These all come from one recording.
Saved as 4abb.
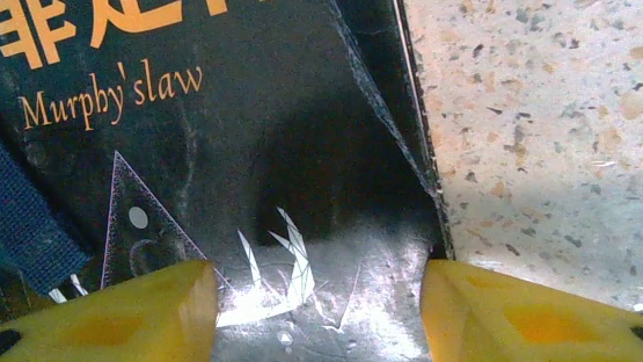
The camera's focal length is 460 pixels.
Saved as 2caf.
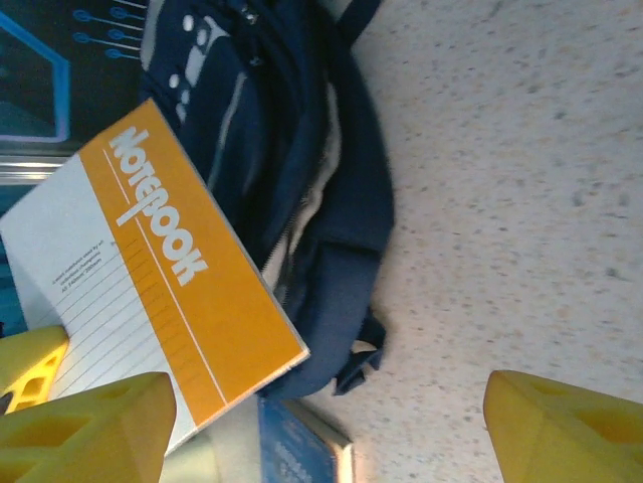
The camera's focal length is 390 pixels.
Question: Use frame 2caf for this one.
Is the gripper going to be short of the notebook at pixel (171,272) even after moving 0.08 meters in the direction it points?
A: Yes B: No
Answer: A

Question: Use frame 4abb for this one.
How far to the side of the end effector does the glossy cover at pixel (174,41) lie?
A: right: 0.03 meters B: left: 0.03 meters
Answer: B

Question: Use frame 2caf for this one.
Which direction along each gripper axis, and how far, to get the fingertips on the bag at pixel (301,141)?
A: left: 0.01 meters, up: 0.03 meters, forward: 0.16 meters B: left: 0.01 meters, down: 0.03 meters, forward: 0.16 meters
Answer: A

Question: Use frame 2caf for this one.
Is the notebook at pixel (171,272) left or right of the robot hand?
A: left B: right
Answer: A

